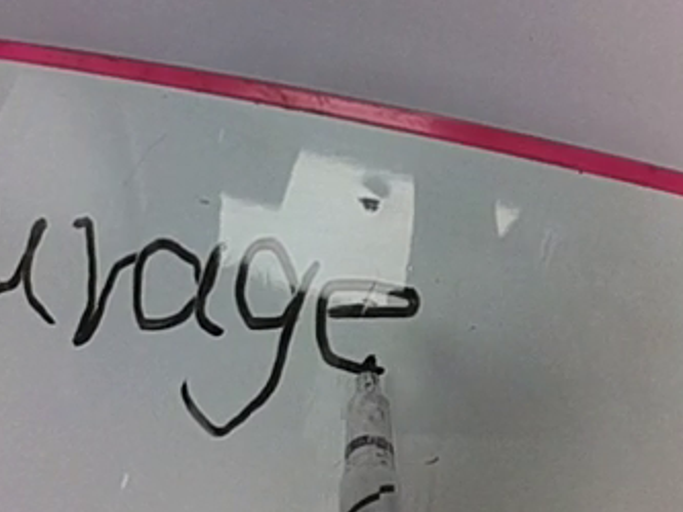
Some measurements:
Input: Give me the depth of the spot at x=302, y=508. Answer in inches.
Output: Roughly 7.4 in from the viewpoint.
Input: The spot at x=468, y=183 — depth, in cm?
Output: The spot at x=468, y=183 sits about 17.3 cm away.
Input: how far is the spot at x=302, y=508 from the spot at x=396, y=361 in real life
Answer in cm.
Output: ~5.0 cm
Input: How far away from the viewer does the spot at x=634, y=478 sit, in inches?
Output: That's 6.8 in.
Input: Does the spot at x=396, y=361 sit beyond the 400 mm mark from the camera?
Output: No.
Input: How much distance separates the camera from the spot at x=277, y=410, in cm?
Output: I'd say 18.5 cm.
